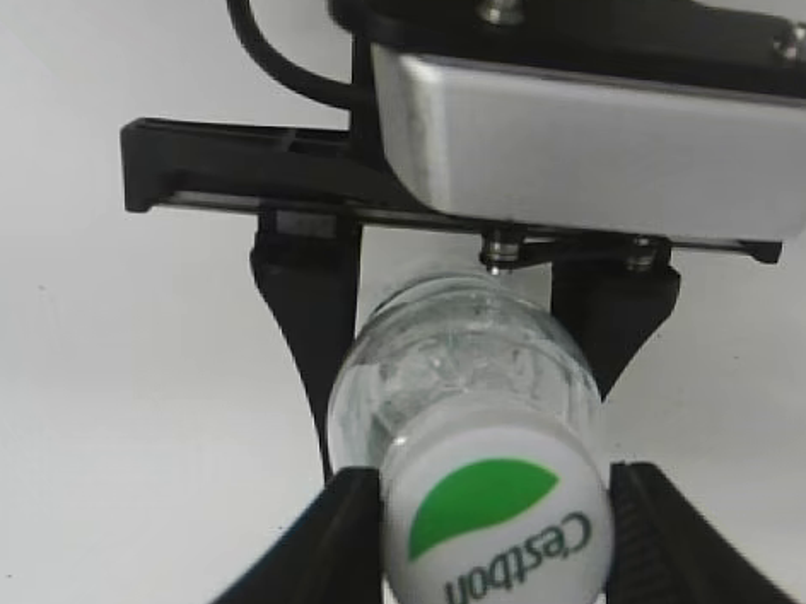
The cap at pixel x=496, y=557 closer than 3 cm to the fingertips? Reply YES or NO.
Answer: YES
